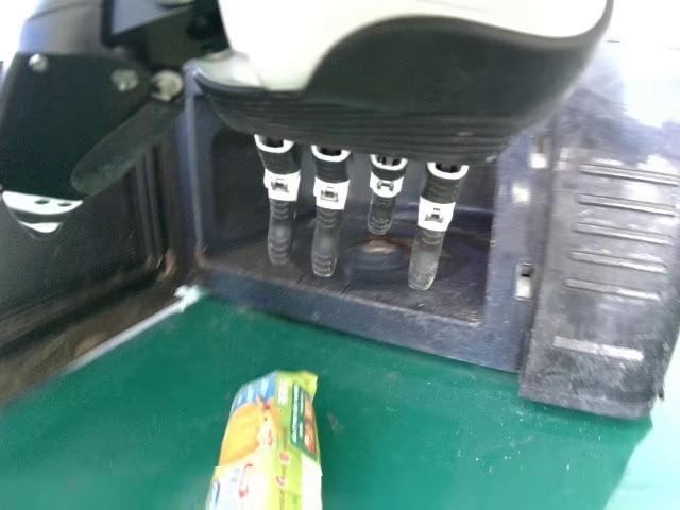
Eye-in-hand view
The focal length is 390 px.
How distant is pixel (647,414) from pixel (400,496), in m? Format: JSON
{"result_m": 0.175}

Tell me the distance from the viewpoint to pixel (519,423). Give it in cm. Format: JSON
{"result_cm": 22.9}

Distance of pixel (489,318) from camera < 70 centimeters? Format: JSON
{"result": true}

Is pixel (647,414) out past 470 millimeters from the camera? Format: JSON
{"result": false}

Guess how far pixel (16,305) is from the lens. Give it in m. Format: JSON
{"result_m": 0.248}

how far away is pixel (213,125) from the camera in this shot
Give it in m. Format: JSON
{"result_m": 0.389}

